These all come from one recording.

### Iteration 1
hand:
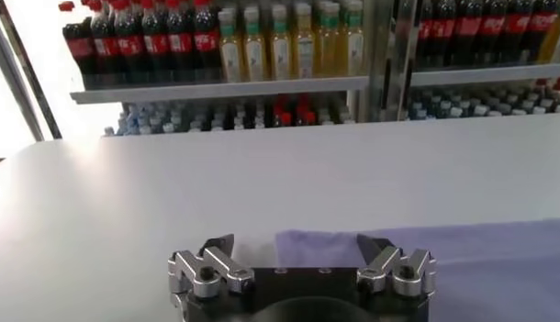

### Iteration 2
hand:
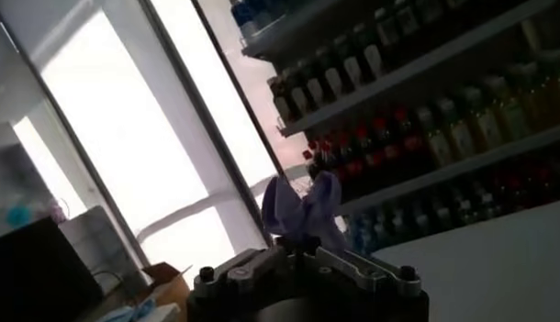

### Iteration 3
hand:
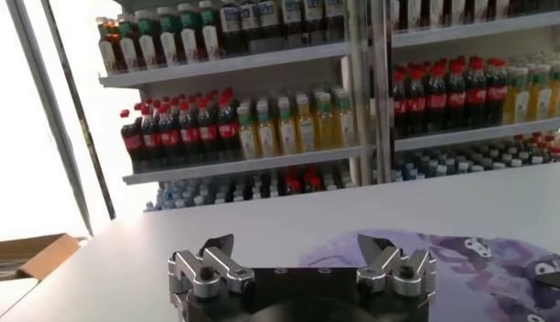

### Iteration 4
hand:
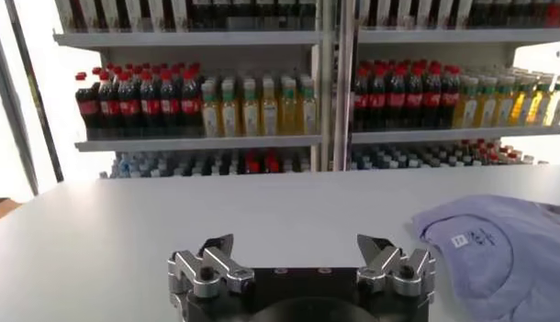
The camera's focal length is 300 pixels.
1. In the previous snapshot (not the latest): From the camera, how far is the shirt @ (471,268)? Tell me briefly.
Looks like 30.5cm.
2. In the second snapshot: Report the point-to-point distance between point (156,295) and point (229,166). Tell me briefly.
Best guess: 104.1cm.
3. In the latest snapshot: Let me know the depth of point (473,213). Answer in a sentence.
The depth is 36.5cm.
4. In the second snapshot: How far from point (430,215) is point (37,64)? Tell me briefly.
roughly 303.2cm
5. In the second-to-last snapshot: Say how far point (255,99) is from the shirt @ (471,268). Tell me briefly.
Just about 102.2cm.
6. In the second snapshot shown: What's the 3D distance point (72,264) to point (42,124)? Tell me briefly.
About 155.5cm.
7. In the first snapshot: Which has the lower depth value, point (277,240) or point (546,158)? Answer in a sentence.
Point (277,240) is nearer.
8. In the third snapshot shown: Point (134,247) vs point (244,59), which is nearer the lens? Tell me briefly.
Point (134,247), it seems.
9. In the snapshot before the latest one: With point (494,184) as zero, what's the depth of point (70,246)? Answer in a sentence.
It's 124.6cm farther away.
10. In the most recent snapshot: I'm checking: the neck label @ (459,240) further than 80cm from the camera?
no
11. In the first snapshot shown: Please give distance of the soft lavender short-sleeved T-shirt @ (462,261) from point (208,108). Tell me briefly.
Looks like 105.8cm.
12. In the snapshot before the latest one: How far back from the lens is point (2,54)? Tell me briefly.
Approximately 166.3cm.
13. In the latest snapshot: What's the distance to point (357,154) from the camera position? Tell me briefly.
Somewhere near 137.0cm.
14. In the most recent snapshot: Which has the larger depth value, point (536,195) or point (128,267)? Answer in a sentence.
Point (536,195) lies farther out.
